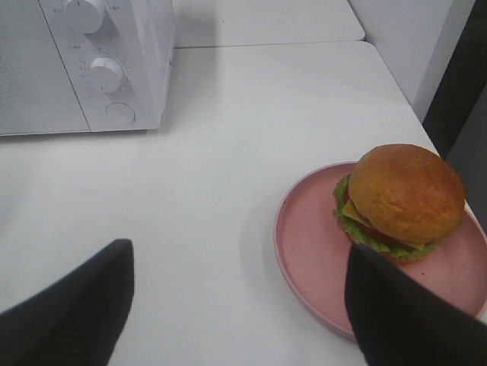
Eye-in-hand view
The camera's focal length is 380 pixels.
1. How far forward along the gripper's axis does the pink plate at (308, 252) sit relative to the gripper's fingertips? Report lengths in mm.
238 millimetres
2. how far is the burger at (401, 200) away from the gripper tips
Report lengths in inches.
10.1 inches
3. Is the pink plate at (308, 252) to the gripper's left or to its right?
right
